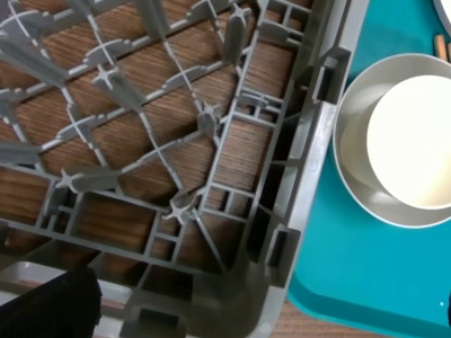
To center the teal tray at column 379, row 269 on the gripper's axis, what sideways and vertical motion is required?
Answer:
right by 0.083 metres, then down by 0.137 metres
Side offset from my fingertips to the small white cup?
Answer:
right by 0.081 metres
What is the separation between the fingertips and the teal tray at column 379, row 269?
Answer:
0.221 metres
